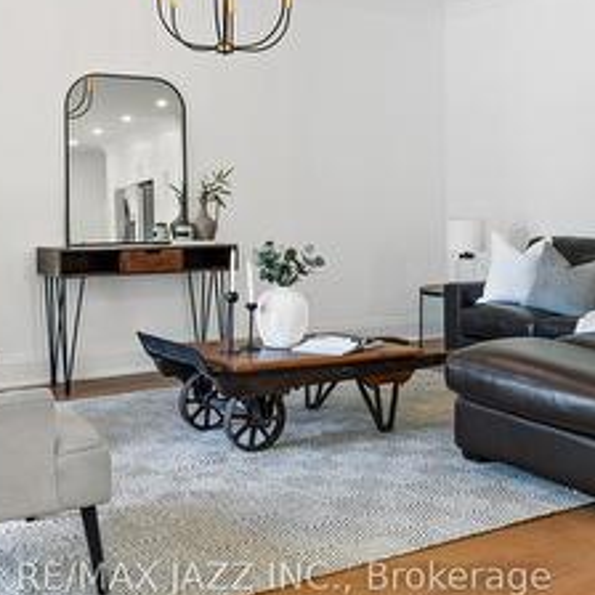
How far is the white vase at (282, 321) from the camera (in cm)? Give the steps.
Opposite edges: (282, 286), (282, 349)
Real span ~ 28.3 cm
Span in pixels = 349 - 286 = 63 px
Focal length ~ 900 px
Distance = focal length * real span / span in pixels = 900 * 28.3 / 63 = 404.3 cm
